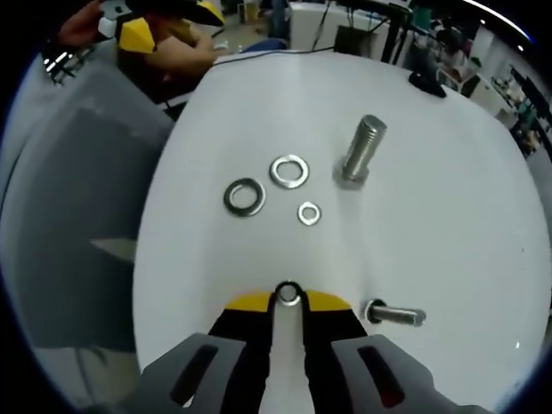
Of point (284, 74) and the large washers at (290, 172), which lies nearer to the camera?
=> large washers at (290, 172)
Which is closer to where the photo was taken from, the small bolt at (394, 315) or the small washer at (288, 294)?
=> small bolt
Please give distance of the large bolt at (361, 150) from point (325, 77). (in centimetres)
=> 21.0
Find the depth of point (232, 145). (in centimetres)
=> 18.7
